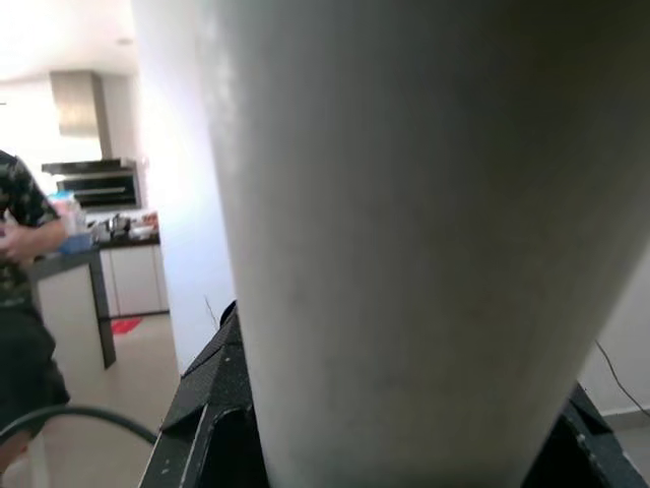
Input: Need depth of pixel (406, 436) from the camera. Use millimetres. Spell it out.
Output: fifty-eight millimetres
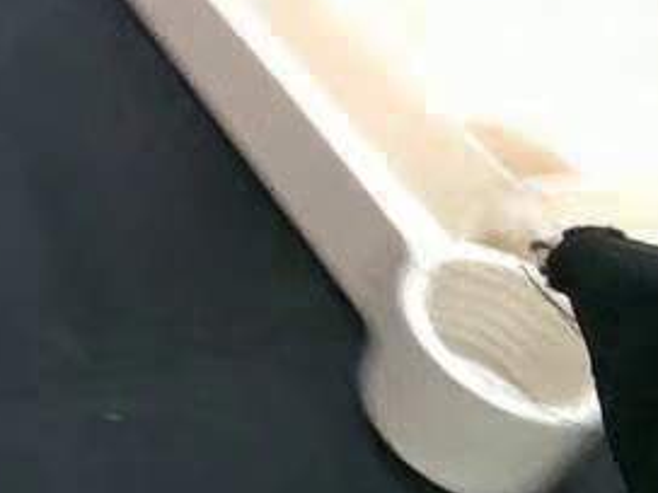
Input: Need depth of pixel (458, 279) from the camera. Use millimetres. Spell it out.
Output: two hundred seventy-four millimetres
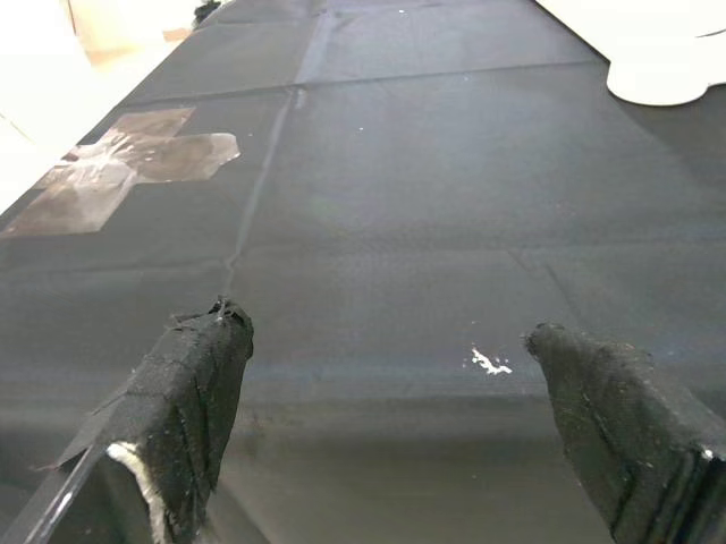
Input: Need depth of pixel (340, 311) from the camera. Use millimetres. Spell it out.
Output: two hundred four millimetres
